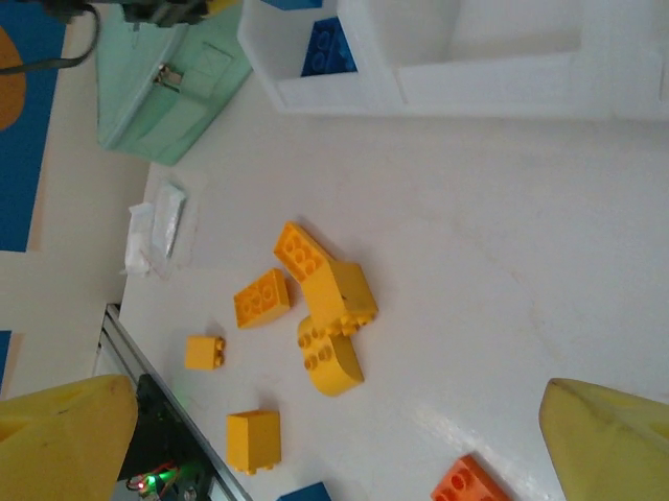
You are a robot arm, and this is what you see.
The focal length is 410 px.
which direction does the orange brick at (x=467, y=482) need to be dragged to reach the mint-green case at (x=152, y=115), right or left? Left
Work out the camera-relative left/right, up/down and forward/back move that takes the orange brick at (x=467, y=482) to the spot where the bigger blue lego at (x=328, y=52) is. Left by 2.8 in, up by 10.6 in, forward by 4.1 in
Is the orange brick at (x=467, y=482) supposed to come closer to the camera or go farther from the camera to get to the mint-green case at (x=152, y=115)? Farther
